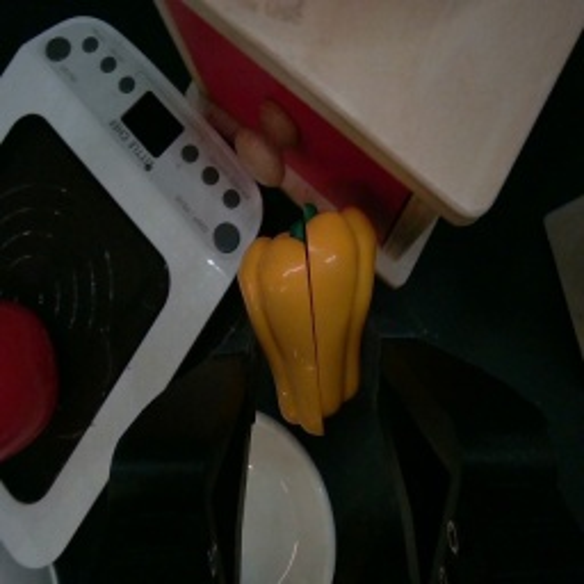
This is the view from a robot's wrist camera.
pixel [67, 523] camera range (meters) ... 0.151
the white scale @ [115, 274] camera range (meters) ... 0.156
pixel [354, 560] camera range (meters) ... 0.160
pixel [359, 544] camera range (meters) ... 0.160
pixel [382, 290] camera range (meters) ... 0.174
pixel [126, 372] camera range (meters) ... 0.152
